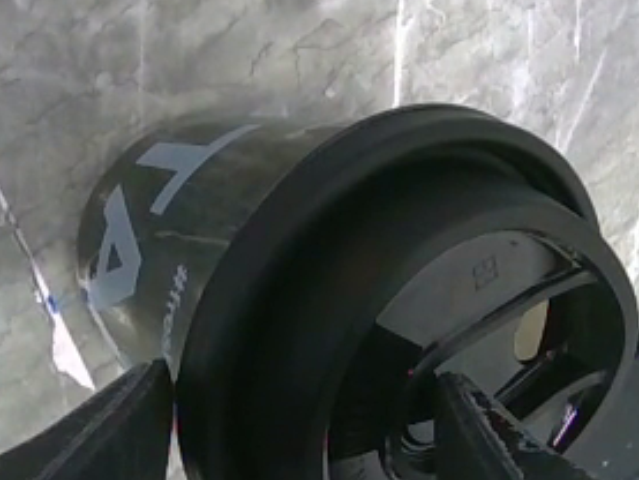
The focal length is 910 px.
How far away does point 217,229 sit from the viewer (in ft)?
0.502

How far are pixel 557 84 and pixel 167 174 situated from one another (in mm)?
169

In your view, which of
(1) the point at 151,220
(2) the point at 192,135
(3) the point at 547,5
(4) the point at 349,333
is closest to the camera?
(4) the point at 349,333

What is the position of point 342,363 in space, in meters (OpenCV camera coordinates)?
(0.003, 0.018, 0.129)

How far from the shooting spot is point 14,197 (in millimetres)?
210

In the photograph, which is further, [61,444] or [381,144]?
[381,144]

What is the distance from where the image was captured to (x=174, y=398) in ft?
0.488

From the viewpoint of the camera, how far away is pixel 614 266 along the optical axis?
0.156 metres

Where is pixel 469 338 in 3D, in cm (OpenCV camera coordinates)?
(2.4, 1.6, 14.2)

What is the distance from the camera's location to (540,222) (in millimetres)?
142

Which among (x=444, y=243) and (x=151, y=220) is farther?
(x=151, y=220)

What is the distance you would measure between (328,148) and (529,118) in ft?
0.578

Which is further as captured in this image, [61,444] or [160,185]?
[160,185]

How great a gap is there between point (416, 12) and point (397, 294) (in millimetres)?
152

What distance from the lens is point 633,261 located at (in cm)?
35.1

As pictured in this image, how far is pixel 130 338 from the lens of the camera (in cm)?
17.9

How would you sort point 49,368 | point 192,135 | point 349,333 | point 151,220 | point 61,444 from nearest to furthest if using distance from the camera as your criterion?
1. point 61,444
2. point 349,333
3. point 151,220
4. point 192,135
5. point 49,368

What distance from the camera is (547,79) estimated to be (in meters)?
0.300

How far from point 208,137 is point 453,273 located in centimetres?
7.1

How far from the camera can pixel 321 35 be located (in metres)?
0.247

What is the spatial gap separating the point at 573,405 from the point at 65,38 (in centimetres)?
13.7

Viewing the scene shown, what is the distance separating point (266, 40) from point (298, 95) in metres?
0.018

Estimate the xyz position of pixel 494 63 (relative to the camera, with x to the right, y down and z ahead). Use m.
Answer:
(0.055, -0.055, 0.285)
